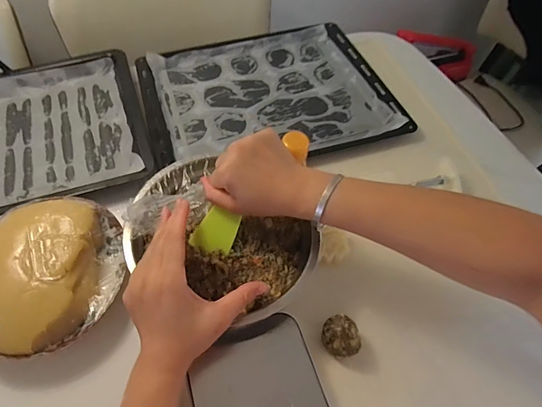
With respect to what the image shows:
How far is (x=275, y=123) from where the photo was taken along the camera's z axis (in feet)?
1.969

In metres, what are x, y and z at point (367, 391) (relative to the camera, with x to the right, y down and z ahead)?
(0.097, 0.192, 0.409)

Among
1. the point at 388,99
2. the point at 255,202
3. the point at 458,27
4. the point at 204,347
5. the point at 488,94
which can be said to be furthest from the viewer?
the point at 458,27

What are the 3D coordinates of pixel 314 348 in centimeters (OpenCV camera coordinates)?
(4.4, 15.5, 41.8)

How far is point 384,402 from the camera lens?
0.408 m

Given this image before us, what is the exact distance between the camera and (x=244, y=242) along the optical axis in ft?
1.405

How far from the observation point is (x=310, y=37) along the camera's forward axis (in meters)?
0.742

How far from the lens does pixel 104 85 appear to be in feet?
2.052

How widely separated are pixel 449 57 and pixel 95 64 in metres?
0.957

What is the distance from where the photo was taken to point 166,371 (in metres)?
0.326

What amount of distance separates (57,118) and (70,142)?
0.063m

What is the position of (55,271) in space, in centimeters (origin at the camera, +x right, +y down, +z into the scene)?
(-23.3, 7.3, 38.3)

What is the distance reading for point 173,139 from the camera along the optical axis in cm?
56.7

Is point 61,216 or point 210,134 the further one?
point 210,134

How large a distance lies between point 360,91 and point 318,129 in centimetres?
11.2

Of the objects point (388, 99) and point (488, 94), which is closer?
point (388, 99)

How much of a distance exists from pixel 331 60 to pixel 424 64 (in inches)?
6.27

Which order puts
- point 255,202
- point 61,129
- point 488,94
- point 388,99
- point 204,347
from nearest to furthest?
point 204,347
point 255,202
point 61,129
point 388,99
point 488,94

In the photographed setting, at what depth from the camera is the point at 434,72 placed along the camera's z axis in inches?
27.15

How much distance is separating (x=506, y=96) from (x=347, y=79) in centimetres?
65.9

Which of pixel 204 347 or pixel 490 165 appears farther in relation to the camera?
pixel 490 165

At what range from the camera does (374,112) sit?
2.051 feet

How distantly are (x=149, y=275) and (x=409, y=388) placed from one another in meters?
0.297
